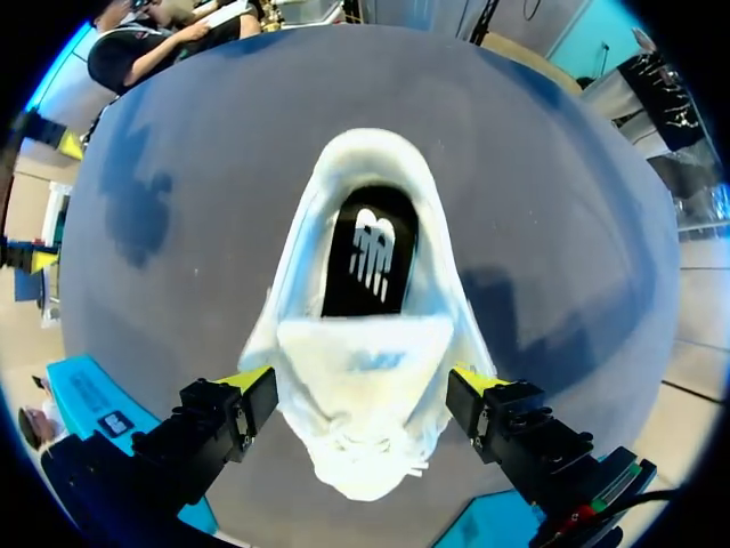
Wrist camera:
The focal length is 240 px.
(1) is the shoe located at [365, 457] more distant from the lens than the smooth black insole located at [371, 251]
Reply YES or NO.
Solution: NO.
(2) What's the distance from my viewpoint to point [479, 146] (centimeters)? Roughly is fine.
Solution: About 20 centimeters.
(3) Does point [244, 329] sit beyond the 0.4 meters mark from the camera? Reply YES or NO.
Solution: NO.
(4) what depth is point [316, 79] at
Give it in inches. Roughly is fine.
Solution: About 8 inches.
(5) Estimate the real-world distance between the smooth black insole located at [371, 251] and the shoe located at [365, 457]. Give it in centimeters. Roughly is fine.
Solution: About 14 centimeters.
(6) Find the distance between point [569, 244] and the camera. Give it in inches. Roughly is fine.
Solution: About 8 inches.
